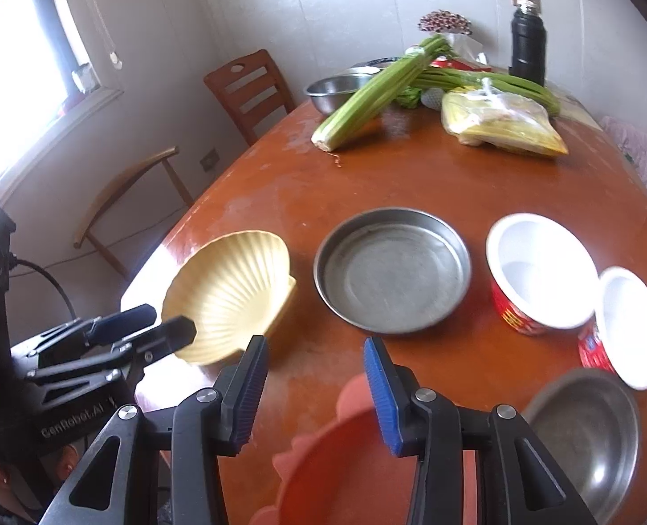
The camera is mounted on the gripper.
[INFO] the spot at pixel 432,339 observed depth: 202 mm
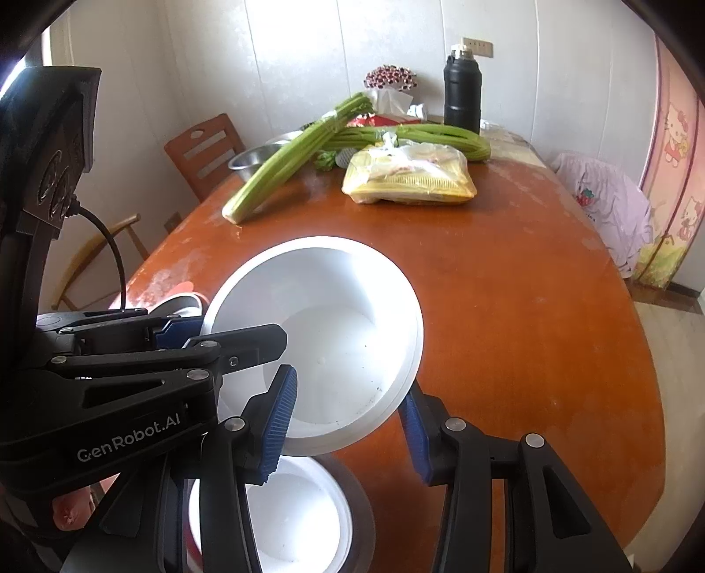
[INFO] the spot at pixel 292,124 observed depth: 1038 mm
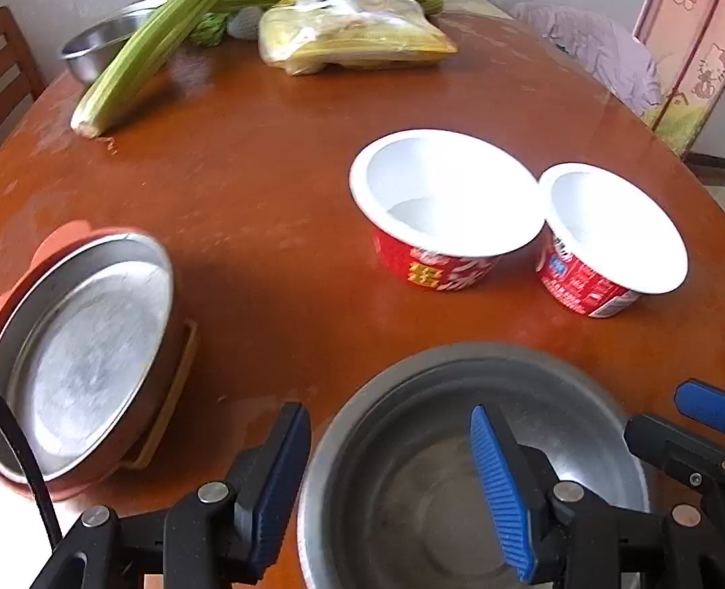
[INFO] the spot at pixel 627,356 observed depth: 218 mm
